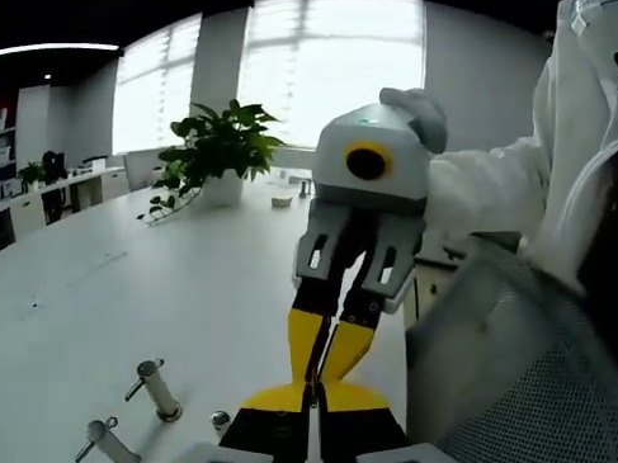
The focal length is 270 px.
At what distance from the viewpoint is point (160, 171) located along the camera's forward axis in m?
1.52

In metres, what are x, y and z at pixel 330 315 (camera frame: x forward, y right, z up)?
(0.155, 0.013, -0.050)

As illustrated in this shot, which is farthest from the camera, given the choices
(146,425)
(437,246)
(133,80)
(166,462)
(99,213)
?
(133,80)

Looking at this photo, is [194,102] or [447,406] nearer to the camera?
[447,406]

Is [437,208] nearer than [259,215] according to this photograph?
Yes

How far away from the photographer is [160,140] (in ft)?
9.77

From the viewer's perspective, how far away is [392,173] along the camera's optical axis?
14.8cm

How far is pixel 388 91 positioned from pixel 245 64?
2871 millimetres

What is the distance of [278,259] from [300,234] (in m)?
0.16

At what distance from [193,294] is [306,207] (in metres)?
0.60

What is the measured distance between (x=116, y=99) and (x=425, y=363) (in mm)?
4738

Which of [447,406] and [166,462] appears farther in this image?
[447,406]

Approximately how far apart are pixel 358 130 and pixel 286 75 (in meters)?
2.66

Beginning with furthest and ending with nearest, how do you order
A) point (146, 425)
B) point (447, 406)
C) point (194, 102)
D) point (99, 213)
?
1. point (194, 102)
2. point (99, 213)
3. point (447, 406)
4. point (146, 425)

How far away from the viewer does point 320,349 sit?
14.1 centimetres

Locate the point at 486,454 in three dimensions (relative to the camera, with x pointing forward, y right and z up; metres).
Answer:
(0.125, 0.149, -0.176)

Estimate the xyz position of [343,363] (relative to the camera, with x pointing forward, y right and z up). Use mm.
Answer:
(132, 19, -71)

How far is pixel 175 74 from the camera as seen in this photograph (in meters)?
2.66

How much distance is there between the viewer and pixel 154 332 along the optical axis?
0.29m

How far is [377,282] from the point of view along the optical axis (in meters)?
0.15

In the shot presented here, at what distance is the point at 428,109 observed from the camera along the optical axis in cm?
14.5

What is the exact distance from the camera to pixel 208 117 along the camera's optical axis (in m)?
0.79

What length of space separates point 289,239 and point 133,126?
377.4 centimetres
